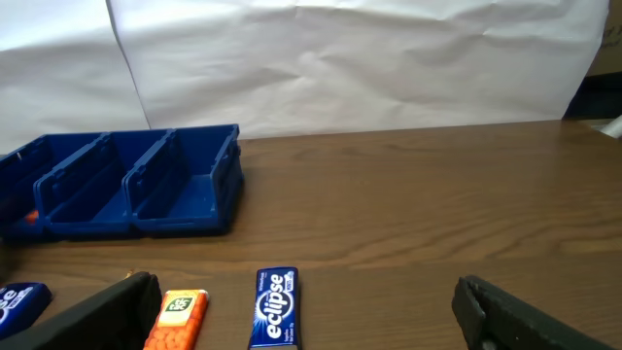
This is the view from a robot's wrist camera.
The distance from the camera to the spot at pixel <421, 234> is 14.1in.
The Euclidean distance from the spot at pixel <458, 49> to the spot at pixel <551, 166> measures 9.6in.
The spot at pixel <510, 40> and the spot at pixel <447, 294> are 19.1in apart.
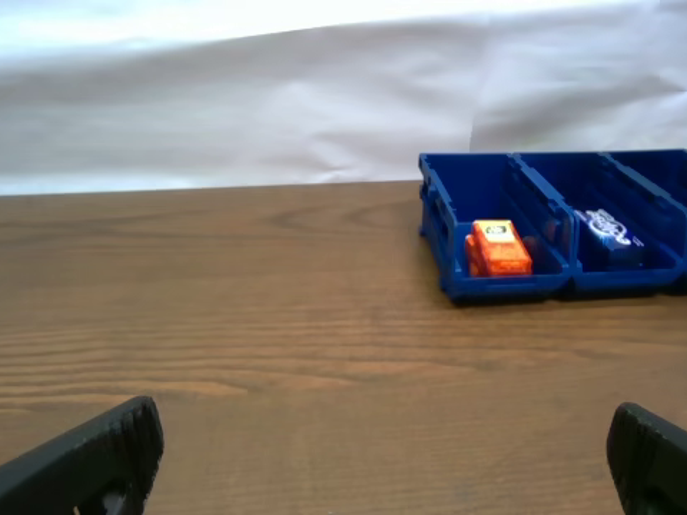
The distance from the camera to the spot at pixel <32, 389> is 13.0in.
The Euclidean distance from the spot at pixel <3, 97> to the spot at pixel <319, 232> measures 15.2in.
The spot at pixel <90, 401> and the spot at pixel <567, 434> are 12.2in apart.
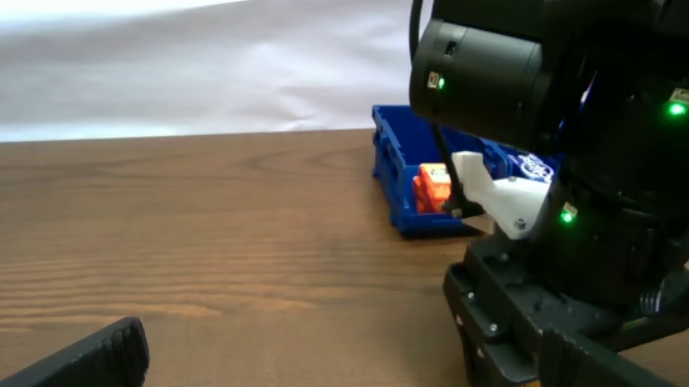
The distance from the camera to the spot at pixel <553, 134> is 6.4in.
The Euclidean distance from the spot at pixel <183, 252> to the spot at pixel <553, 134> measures 12.6in.
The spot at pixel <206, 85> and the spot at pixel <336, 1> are 8.2in apart.
